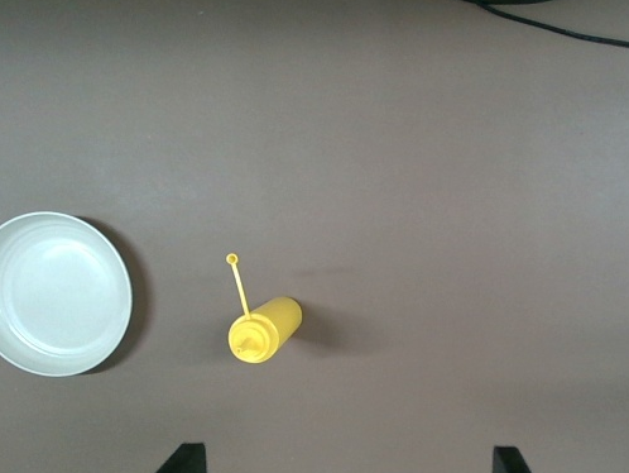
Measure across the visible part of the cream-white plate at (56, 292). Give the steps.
True size ≈ 19.9 cm
Edges: (55, 213), (55, 376)
Size in the image = 376 − 213 = 163 px
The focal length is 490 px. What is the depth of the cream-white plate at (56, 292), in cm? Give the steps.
Distance from the camera = focal length × true size ÷ size in the image = 490 × 19.9 ÷ 163 = 59.8 cm
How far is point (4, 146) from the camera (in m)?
0.590
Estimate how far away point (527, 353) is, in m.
0.590
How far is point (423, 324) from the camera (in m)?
0.592
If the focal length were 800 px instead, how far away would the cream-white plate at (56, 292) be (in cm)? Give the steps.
Distance from the camera = focal length × true size ÷ size in the image = 800 × 19.9 ÷ 163 = 97.7 cm
